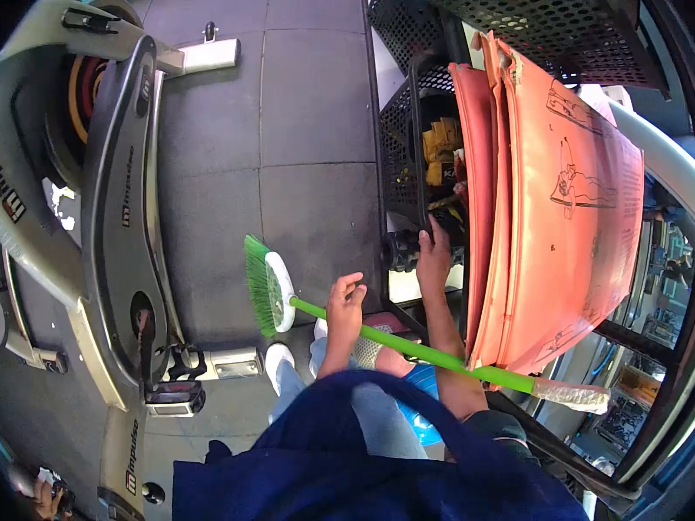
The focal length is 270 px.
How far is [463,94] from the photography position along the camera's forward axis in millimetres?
265

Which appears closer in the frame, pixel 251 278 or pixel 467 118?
pixel 467 118

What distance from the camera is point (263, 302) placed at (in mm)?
794

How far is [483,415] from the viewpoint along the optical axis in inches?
11.71

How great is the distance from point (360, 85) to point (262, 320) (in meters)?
0.816

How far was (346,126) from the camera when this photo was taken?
0.769 metres

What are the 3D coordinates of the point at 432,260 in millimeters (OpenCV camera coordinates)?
(147, 1, 449)

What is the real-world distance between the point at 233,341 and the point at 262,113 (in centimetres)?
72.1

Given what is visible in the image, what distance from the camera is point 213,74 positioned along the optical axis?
1.983 ft

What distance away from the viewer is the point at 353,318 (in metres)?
0.409

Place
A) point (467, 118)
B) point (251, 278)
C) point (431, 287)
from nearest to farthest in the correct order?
point (467, 118) < point (431, 287) < point (251, 278)

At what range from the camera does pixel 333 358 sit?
0.383 meters

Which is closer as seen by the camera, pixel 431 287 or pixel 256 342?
pixel 431 287

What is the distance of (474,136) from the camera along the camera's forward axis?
26.7cm

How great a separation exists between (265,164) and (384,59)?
1.673 ft

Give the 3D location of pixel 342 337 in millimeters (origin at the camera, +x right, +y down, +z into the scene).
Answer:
(-8, 116, 391)

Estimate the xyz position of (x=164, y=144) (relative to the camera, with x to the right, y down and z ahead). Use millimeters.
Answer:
(-573, -359, 633)

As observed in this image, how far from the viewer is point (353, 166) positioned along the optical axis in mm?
808

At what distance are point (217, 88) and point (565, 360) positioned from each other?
2004 mm

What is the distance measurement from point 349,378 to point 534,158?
0.322m

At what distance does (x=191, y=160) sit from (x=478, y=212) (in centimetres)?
77.6

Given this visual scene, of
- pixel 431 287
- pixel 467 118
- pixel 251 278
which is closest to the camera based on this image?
pixel 467 118
